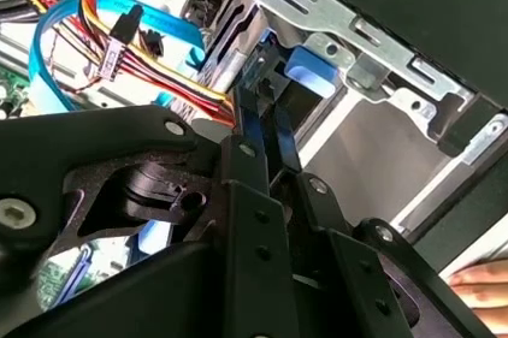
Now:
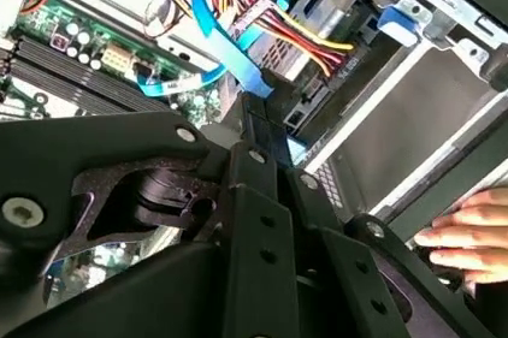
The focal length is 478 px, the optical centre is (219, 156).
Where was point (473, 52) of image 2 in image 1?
[415, 105]
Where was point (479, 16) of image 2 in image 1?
[412, 56]
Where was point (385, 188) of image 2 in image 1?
hidden
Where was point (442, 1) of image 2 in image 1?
[359, 37]
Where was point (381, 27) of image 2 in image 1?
[288, 72]
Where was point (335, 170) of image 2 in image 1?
hidden
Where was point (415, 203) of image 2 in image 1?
hidden
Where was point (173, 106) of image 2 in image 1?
hidden
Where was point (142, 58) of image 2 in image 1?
hidden
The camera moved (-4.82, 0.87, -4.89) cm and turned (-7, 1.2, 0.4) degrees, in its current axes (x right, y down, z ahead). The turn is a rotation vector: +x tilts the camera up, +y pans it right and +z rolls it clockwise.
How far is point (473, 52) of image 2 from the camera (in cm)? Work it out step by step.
Same point in image 1: (415, 105)
Lens distortion: small
Without the rotation = (415, 105) rotated by (7, -1.2, -0.4) degrees = (407, 44)
Parallax in x = 407 - 473 = -66 px
Pixels from centre = 407 - 219 = 188 px
Depth = (focal length × move right - pixels from centre × move ahead) / parallax = (478 × (-4.82) - 188 × (-4.89)) / (-66) = (-2303.96 - (-919.32)) / (-66) = -1384.64 / (-66) = 21.0 cm
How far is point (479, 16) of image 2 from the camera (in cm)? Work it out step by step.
Same point in image 1: (412, 56)
Lens distortion: small
Without the rotation = (412, 56) rotated by (7, -1.2, -0.4) degrees = (406, -7)
Parallax in x = 406 - 479 = -73 px
Pixels from centre = 406 - 219 = 187 px
Depth = (focal length × move right - pixels from centre × move ahead) / parallax = (478 × (-4.82) - 187 × (-4.89)) / (-73) = (-2303.96 - (-914.43)) / (-73) = -1389.53 / (-73) = 19.0 cm
